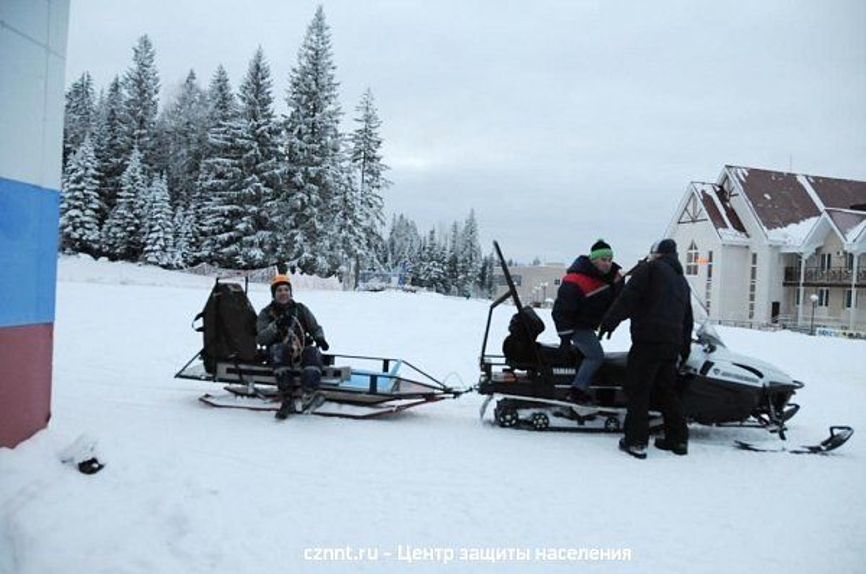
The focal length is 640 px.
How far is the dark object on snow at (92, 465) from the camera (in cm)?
436.3
